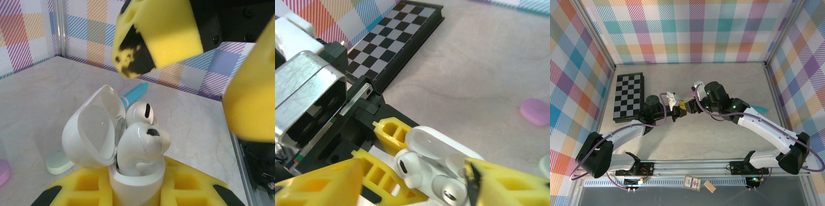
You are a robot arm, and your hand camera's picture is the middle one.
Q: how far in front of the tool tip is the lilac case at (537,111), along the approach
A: 209 mm
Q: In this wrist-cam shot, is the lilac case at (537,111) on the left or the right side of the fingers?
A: Right
